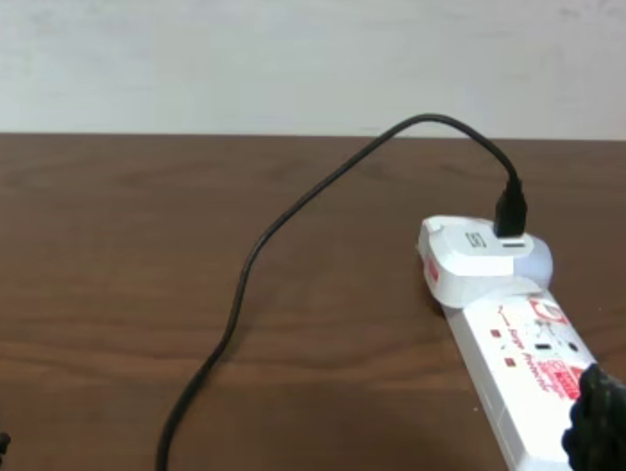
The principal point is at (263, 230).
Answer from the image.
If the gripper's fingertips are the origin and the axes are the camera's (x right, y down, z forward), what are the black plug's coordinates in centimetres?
(14.7, -5.1, 24.5)
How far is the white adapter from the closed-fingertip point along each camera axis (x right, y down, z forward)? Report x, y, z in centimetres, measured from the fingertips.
(14.1, 3.4, 21.2)
